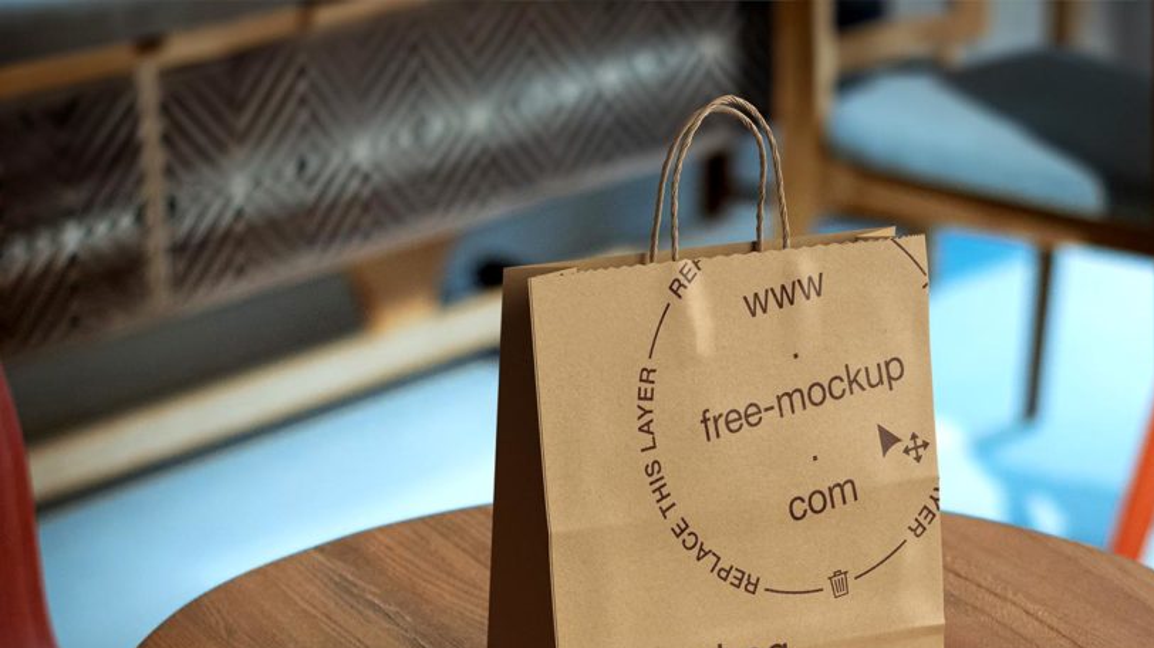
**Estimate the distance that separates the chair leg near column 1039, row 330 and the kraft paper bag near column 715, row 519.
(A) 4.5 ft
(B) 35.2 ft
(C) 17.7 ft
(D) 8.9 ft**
(D) 8.9 ft

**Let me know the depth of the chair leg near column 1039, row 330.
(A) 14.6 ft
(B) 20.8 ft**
(A) 14.6 ft

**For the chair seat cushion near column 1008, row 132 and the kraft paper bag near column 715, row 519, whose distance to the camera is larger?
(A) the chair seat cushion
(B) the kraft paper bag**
(A) the chair seat cushion

